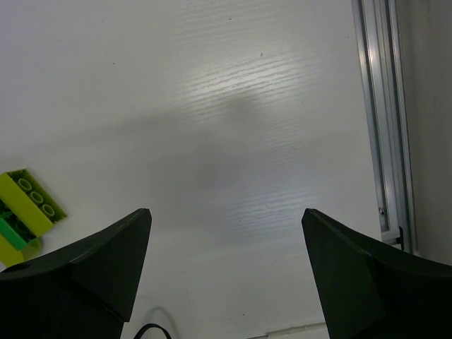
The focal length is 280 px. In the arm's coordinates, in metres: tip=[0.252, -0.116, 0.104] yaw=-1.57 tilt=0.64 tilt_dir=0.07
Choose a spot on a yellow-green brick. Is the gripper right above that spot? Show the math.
Yellow-green brick: at (32, 201)
Spot straight below the gripper: (233, 168)
Gap right in the picture ≈ -0.186 m
Gap up in the picture ≈ -0.027 m
Picture right, in the arm's axes = (cos(yaw), sin(yaw)) = (cos(-1.57), sin(-1.57)) = (0.001, -1.000)
Picture up, in the arm's axes = (-sin(yaw), cos(yaw)) = (1.000, 0.001)
Move = gap right · picture right + gap up · picture up = -0.186 · (0.001, -1.000) + (-0.027) · (1.000, 0.001) = (-0.027, 0.186) m
New position = tip + move = (0.252, -0.116) + (-0.027, 0.186) = (0.225, 0.070) m
Length of the move = √((-0.027)² + 0.186²) = 0.188 m
Lined up (within 0.02 m)? 0.188 ≥ 0.02, so no
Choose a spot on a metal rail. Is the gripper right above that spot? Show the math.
Metal rail: at (381, 120)
Spot straight below the gripper: (233, 168)
Gap right in the picture ≈ 0.140 m
Gap up in the picture ≈ 0.046 m
Picture right, in the arm's axes = (cos(yaw), sin(yaw)) = (cos(-1.57), sin(-1.57)) = (0.001, -1.000)
Picture up, in the arm's axes = (-sin(yaw), cos(yaw)) = (1.000, 0.001)
Move = gap right · picture right + gap up · picture up = 0.140 · (0.001, -1.000) + 0.046 · (1.000, 0.001) = (0.046, -0.140) m
New position = tip + move = (0.252, -0.116) + (0.046, -0.140) = (0.298, -0.256) m
Length of the move = √(0.046² + (-0.140)²) = 0.147 m
Lined up (within 0.02 m)? 0.147 ≥ 0.02, so no
